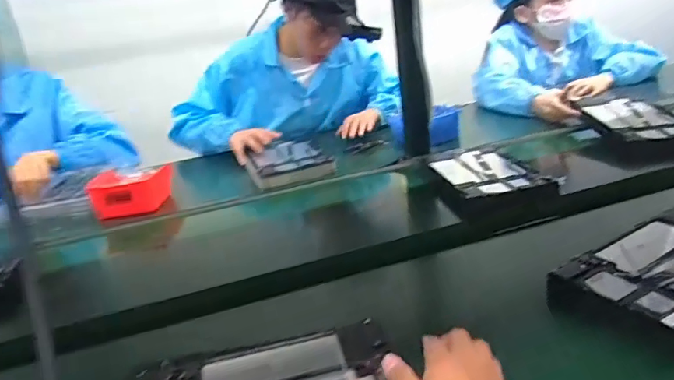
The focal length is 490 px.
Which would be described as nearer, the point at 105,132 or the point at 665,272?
the point at 665,272

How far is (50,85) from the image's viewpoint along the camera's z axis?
1255 mm

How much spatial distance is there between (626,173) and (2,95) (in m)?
1.417

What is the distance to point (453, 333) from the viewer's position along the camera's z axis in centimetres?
40.0

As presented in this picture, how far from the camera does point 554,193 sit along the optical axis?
769mm

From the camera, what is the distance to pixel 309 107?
51.06 inches

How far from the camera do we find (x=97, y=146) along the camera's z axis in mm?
1210

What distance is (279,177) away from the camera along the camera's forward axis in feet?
3.148

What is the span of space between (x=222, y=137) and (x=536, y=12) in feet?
3.182

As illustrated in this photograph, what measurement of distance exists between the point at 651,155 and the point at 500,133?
1.501ft

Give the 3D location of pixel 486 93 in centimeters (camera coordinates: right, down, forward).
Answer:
(41.1, -26.6, 134.2)

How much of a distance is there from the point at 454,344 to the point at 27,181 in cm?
98.7

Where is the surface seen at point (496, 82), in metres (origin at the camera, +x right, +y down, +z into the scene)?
(0.426, -0.285, 1.304)

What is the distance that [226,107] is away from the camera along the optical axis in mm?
1294

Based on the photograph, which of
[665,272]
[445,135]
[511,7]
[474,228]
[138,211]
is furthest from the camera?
[511,7]

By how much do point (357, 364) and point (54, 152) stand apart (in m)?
1.006

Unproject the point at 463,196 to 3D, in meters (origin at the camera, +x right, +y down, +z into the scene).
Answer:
(0.195, 0.010, 0.754)

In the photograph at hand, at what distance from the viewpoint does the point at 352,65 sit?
1.285m

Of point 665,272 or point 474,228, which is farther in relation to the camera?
point 474,228

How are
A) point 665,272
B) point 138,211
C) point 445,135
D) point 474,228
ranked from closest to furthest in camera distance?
point 665,272 → point 474,228 → point 138,211 → point 445,135

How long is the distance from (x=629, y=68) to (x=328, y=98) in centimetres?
87.5

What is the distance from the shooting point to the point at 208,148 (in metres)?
1.188

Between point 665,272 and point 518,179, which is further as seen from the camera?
point 518,179
